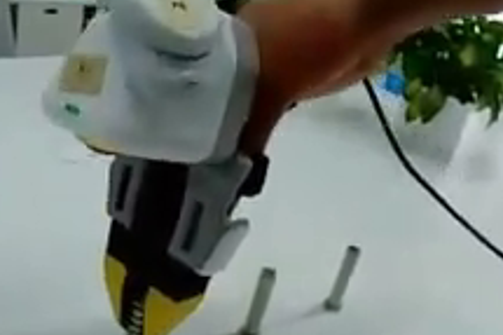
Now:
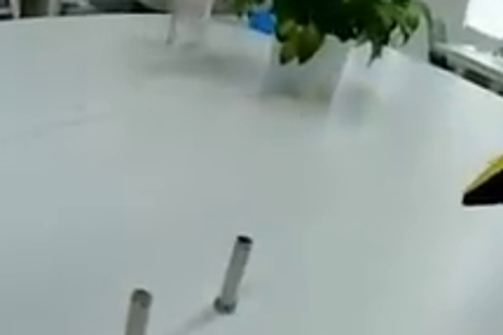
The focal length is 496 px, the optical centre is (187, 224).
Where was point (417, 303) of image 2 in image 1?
[497, 331]
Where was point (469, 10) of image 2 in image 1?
out of view
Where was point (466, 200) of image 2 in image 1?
moved
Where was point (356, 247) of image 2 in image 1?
[451, 279]
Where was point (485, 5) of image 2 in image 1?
out of view
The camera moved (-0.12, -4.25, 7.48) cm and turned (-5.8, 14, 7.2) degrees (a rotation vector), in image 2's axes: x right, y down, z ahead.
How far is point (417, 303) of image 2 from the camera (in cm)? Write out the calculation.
Match in image 1: (497, 331)
Lens distortion: too large to triangulate
Depth ≈ 39.6 cm
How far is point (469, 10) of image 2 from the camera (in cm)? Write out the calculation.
Match in image 1: out of view, so can't triangulate
Depth ≈ 443.4 cm
